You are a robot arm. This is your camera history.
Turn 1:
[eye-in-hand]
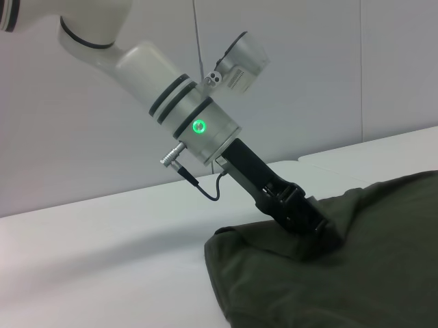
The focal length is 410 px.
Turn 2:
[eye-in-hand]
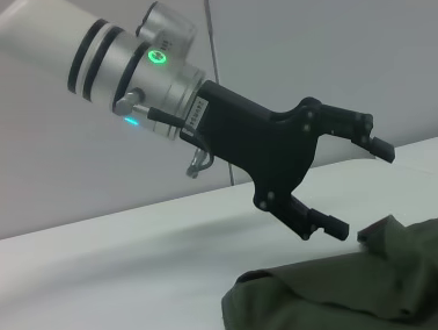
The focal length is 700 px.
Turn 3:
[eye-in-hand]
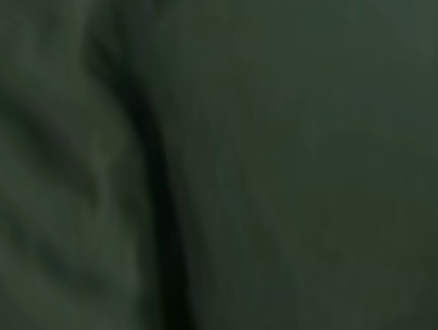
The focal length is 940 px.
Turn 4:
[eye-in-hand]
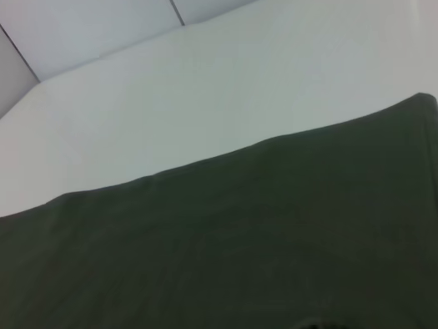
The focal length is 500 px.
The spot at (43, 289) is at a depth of 44 cm.
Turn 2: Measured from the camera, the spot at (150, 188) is 82 cm away.
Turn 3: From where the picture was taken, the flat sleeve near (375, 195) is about 25 cm away.
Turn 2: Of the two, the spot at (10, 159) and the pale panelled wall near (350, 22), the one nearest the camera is the spot at (10, 159).
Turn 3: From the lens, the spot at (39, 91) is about 32 cm away.
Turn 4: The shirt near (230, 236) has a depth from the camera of 38 cm.
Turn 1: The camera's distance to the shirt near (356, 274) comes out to 41 cm.
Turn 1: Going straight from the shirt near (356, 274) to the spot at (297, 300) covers 8 cm.
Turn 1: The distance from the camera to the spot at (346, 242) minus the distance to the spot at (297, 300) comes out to 11 cm.
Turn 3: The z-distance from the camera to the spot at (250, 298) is 26 cm.
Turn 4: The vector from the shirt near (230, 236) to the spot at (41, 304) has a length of 18 cm.
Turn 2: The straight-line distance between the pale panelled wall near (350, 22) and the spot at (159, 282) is 45 cm.
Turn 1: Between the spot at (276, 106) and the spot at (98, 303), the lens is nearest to the spot at (98, 303).
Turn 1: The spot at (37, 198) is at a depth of 74 cm.
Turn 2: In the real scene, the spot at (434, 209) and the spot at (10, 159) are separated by 44 cm, point to point.
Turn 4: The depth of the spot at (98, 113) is 77 cm.
